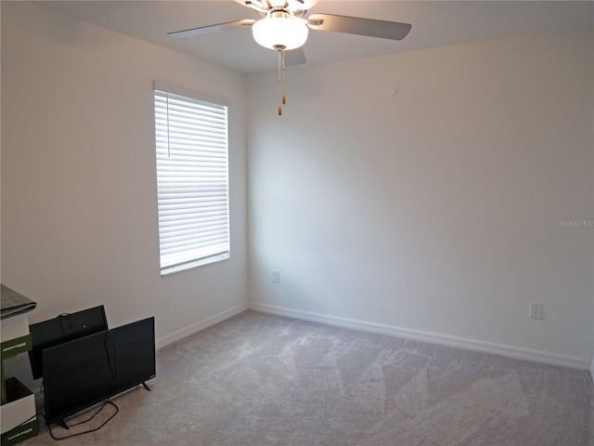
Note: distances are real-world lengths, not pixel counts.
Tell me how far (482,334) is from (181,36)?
2977 mm

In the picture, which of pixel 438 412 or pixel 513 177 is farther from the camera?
pixel 513 177

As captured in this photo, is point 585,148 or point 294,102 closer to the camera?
point 585,148

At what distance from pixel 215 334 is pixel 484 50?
10.2 ft

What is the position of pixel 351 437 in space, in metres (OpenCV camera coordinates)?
(0.29, 1.14, 2.22)

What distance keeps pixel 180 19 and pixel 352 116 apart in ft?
5.26

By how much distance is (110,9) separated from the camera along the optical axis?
2.49 m

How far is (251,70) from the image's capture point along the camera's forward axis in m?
3.91

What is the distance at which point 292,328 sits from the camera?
12.4ft

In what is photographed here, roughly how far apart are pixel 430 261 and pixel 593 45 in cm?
184

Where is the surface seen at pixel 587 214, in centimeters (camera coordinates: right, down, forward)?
(200, -6, 288)

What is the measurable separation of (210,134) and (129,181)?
37.4 inches

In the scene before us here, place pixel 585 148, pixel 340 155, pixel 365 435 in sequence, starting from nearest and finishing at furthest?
1. pixel 365 435
2. pixel 585 148
3. pixel 340 155

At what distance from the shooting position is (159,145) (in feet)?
10.7

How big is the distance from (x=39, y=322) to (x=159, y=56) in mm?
2061

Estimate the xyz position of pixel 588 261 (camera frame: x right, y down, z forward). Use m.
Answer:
(2.03, 0.27, 2.90)

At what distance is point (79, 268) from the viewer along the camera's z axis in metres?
2.76

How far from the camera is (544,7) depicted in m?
2.45

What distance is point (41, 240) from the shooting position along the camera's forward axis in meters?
2.54

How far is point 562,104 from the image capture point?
2873 millimetres

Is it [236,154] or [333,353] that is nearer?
[333,353]

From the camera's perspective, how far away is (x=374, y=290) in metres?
3.68

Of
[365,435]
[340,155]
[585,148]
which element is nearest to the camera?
[365,435]
